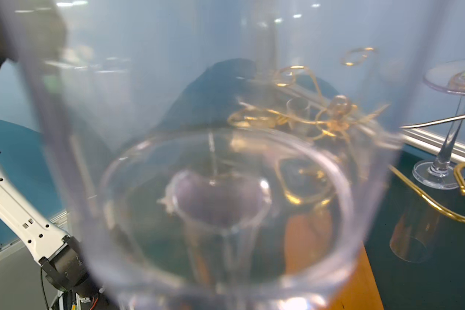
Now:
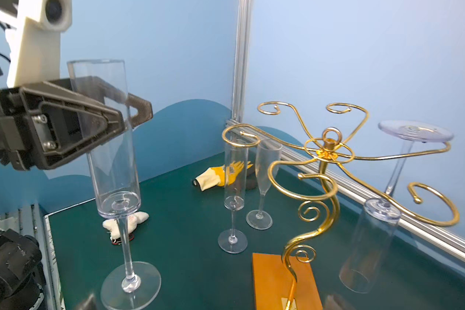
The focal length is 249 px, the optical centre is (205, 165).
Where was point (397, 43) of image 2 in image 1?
out of view
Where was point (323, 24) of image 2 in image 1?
out of view
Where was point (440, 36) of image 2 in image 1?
out of view
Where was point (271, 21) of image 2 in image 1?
out of view
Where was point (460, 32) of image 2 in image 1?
out of view
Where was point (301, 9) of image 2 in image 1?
out of view
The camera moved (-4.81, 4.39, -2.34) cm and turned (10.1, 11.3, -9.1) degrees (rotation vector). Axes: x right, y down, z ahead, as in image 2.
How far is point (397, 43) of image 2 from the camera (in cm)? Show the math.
Same point in image 1: out of view, so can't triangulate
Estimated depth ≈ 52.9 cm
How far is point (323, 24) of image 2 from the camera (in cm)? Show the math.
Same point in image 1: out of view, so can't triangulate
Estimated depth ≈ 64.9 cm
